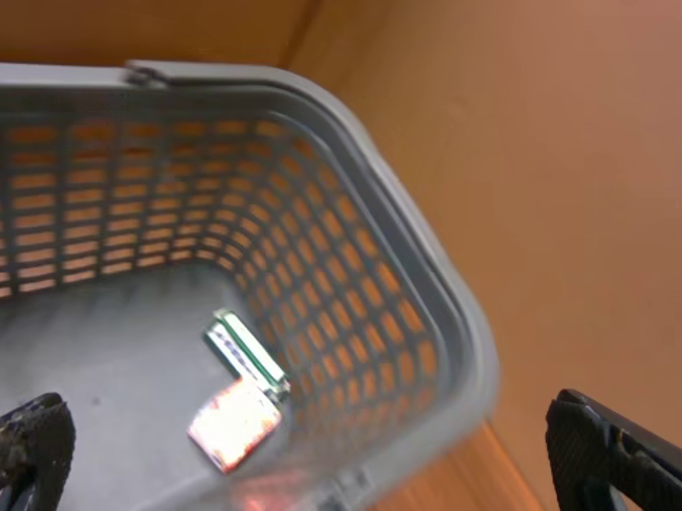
Laterally, the small packet @ (x=236, y=419) lies away from the gripper tips by 7.3 centimetres to the left.
In the pointing direction, the distance still to close between the jaws and the small packet @ (x=236, y=419) is 25.2 centimetres.
Per the wrist feed, pointing the jaws at the small packet @ (x=236, y=419) needs a move down.
